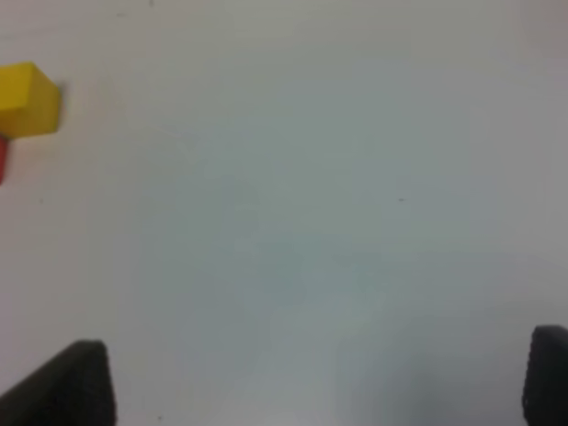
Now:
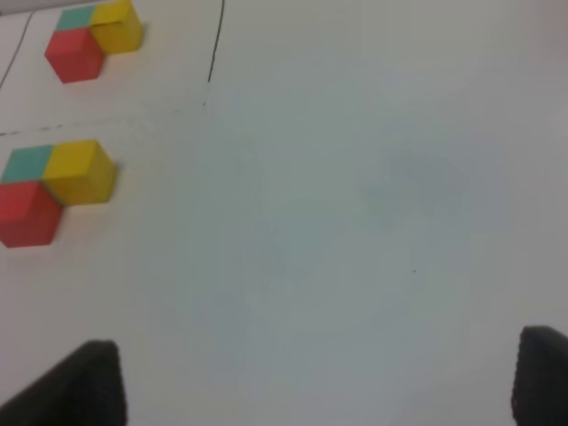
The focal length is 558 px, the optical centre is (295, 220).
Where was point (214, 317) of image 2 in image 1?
[188, 265]
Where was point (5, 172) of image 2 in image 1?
out of view
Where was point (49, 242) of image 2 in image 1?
[0, 183]
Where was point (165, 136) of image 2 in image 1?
[113, 46]
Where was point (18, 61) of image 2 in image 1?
out of view
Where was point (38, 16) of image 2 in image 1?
out of view
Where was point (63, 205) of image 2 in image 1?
[8, 138]
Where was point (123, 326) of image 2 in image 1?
[92, 278]
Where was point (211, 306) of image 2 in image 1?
[184, 253]
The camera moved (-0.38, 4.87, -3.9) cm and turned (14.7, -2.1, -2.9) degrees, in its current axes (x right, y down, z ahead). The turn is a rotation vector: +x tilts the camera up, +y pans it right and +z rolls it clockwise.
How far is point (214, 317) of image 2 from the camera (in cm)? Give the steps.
In image 1: (188, 265)
Lens distortion: small
Without the rotation = (188, 265) rotated by (-14.7, 2.1, 2.9) degrees = (198, 409)
Disparity in y = 409 - 317 = 92 px
Pixels from centre = 409 - 220 = 189 px
Depth = (focal length · move down - pixels from centre · move ahead) / disparity = (558 · 4.87 - 189 · (-3.9)) / 92 = (2717.46 - (-737.1)) / 92 = 3454.56 / 92 = 37.5 cm
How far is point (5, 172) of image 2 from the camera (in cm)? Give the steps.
In image 1: out of view, so can't triangulate
Estimated depth ≈ 43.9 cm
